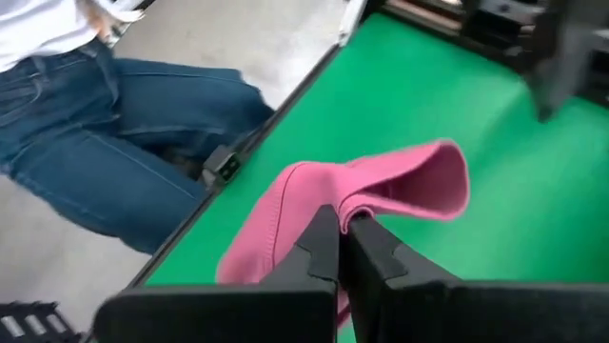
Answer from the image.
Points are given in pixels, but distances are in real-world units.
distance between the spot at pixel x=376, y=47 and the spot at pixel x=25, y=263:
65.7 in
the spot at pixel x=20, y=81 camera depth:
21.2 in
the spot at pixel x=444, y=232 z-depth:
17.2 in
